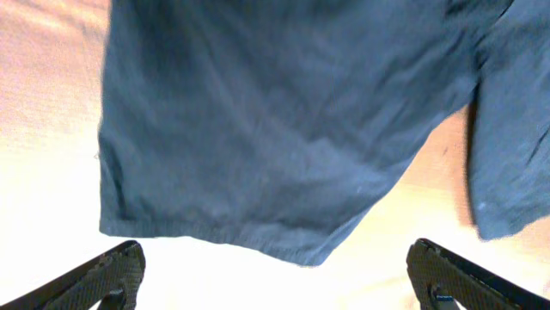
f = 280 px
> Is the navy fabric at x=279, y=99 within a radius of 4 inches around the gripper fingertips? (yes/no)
No.
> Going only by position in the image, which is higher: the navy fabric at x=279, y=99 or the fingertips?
The navy fabric at x=279, y=99.
